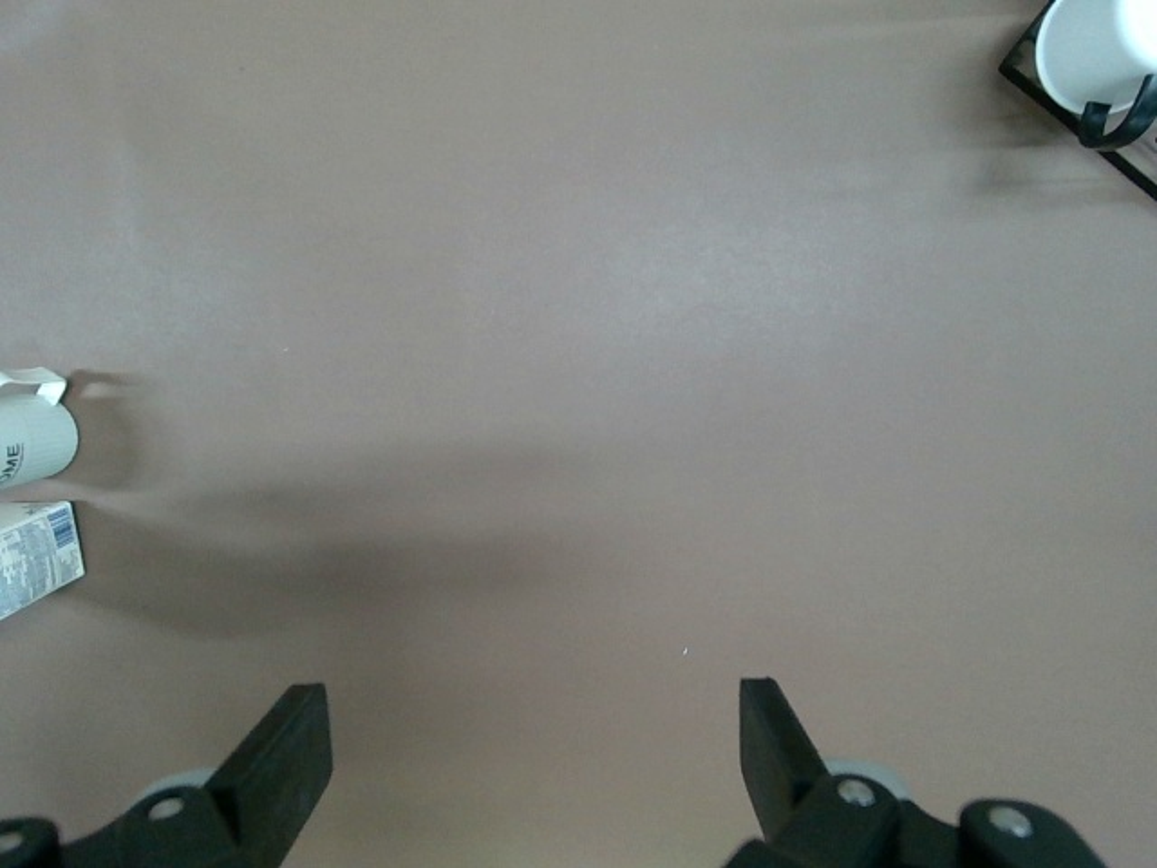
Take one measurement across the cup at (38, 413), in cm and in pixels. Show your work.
Physical span ≈ 9.4 cm
Endpoints: (38, 369), (38, 478)
Apparent span = 478 − 369 = 109 px
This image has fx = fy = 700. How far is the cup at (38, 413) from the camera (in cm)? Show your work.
Distance = focal length × physical span ÷ apparent span = 700 × 9.4 ÷ 109 = 60.4 cm
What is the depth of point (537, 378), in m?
0.60
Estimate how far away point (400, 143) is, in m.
0.57
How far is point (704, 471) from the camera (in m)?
0.60
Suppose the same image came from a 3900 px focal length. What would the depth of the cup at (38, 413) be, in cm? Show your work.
Distance = focal length × physical span ÷ apparent span = 3900 × 9.4 ÷ 109 = 336.3 cm
